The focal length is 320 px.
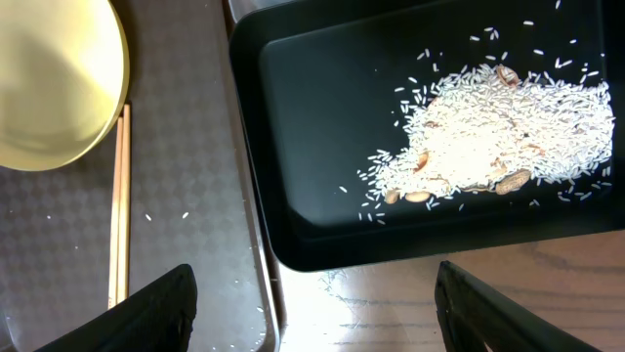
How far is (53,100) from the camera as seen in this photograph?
277 millimetres

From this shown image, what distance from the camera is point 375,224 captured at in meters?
0.262

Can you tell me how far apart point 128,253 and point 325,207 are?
0.621 feet

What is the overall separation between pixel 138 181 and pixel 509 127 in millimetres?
308

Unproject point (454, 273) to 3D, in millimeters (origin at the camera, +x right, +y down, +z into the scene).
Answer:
(39, 26, 85)

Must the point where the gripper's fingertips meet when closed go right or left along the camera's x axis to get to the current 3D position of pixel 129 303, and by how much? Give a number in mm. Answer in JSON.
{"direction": "left", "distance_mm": 39}

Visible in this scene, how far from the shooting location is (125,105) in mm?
269

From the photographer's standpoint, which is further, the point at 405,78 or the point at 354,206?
the point at 354,206

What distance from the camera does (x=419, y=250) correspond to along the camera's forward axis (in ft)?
0.755

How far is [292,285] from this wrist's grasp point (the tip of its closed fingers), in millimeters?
197

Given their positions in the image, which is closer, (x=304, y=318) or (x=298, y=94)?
(x=298, y=94)

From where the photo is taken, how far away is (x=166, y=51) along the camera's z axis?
0.851ft

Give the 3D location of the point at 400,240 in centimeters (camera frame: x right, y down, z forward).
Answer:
(7.3, 5.2, 25.2)

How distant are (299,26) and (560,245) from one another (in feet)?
0.879

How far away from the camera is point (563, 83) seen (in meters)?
0.229

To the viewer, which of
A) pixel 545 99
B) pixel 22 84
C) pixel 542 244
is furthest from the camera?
pixel 22 84

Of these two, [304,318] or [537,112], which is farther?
[304,318]

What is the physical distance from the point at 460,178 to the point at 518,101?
7.0 centimetres

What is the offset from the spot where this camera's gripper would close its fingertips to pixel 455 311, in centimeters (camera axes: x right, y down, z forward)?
(3.9, 0.1, -1.2)

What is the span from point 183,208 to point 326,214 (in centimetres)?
12.7

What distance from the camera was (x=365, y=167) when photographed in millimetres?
255

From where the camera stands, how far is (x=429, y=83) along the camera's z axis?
240 millimetres

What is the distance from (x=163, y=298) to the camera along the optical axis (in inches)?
2.99

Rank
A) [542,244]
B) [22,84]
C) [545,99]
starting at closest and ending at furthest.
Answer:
[545,99]
[542,244]
[22,84]

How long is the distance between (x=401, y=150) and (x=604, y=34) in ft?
0.521

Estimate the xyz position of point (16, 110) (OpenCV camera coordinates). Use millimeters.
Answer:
(-264, -58, 282)

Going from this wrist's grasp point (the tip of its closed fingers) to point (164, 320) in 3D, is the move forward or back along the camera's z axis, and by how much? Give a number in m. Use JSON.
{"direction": "back", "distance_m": 0.018}
